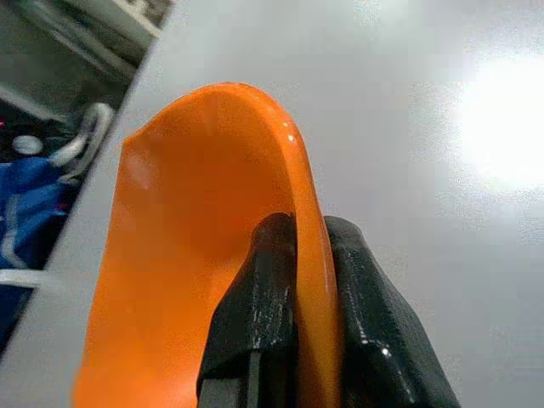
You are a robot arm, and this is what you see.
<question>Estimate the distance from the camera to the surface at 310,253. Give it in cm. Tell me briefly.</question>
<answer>Its depth is about 6.2 centimeters.</answer>
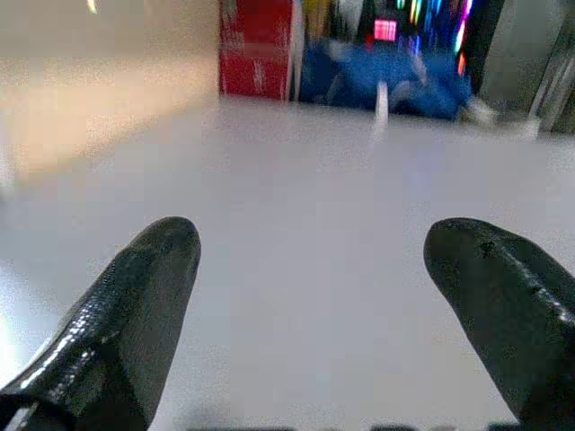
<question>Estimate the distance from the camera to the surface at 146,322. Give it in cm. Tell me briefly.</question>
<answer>Its depth is about 6.6 centimeters.</answer>
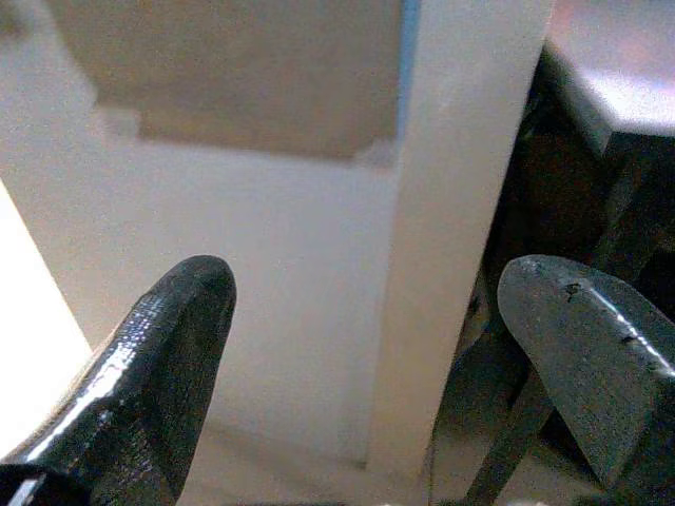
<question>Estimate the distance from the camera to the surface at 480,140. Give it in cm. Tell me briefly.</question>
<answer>Its depth is about 35.7 centimeters.</answer>
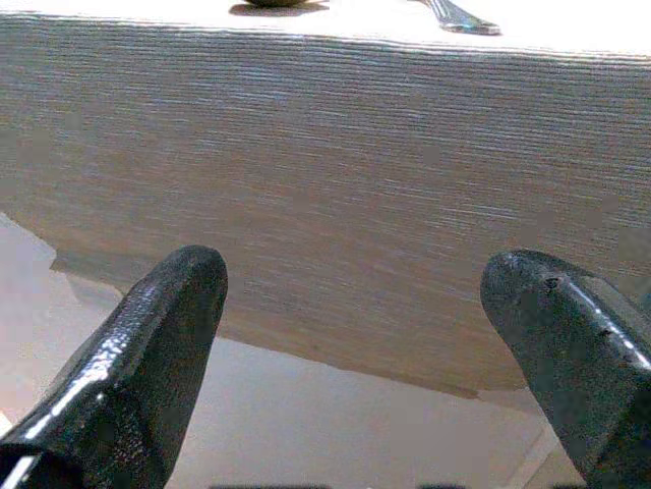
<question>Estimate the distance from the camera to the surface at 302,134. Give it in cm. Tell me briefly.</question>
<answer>Its depth is about 14.3 centimeters.</answer>
